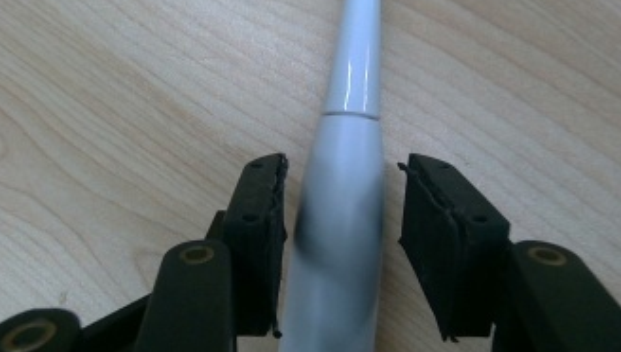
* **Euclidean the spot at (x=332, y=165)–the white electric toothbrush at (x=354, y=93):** 1.8 centimetres
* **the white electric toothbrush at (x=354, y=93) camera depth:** 9.4 centimetres
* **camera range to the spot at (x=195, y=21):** 12.6 centimetres
